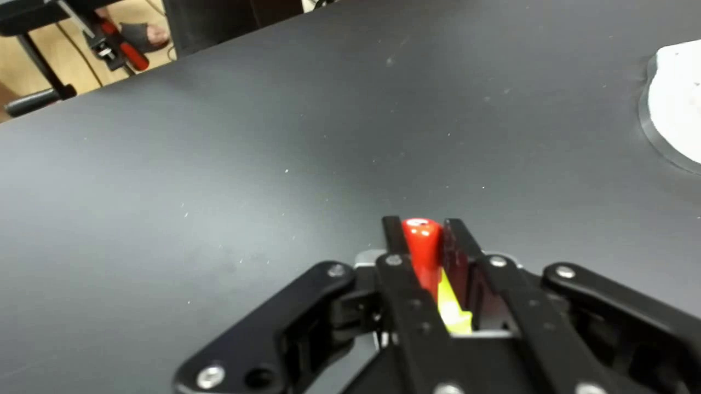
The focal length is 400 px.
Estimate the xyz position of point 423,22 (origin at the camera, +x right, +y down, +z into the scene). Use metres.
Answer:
(0.091, -0.228, 0.518)

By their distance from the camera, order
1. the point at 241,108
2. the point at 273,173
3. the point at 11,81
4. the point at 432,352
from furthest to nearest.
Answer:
the point at 11,81
the point at 241,108
the point at 273,173
the point at 432,352

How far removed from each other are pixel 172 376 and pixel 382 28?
461 mm

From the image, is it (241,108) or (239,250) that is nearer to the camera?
(239,250)

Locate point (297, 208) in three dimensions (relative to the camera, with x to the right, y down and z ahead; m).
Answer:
(-0.060, 0.011, 0.438)

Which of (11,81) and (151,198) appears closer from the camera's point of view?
(151,198)

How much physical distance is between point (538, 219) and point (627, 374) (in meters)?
0.35

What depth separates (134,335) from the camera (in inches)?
15.66

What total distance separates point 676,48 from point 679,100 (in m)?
0.07

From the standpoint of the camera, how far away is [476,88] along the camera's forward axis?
48.2 centimetres

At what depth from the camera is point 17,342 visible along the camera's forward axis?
39.9 centimetres

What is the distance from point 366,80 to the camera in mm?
491

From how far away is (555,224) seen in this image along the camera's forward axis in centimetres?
42.3

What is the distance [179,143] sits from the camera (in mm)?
470

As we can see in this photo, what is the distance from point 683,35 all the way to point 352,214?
18.62 inches

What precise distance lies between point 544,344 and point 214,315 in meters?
0.37

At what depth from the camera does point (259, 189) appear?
0.45 meters

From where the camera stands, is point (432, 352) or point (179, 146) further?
point (179, 146)

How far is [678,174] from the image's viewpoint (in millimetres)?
439

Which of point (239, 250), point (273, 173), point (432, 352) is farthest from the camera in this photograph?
point (273, 173)

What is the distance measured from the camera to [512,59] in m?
0.50

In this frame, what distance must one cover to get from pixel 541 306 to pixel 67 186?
0.52 meters

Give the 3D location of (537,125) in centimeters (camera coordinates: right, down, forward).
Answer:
(21.3, -8.5, 46.4)
